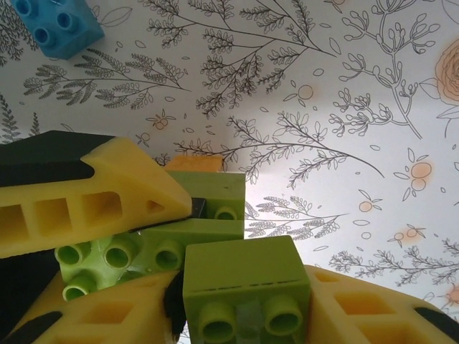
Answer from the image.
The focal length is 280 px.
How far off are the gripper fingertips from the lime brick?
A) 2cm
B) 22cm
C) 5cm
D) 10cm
A
